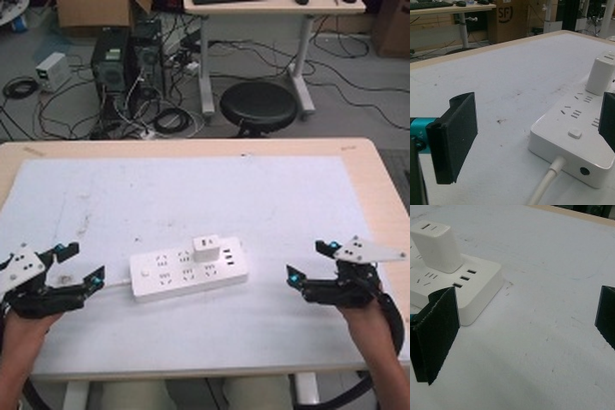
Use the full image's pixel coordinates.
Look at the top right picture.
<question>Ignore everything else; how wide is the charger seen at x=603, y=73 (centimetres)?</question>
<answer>3.0cm or so.</answer>
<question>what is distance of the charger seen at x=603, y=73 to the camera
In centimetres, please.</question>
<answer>I'd say 24.6cm.</answer>
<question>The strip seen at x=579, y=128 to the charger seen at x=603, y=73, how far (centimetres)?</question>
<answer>roughly 9.2cm</answer>
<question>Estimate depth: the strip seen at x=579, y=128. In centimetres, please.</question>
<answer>Its depth is about 20.3cm.</answer>
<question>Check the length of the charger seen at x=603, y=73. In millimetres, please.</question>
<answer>62mm.</answer>
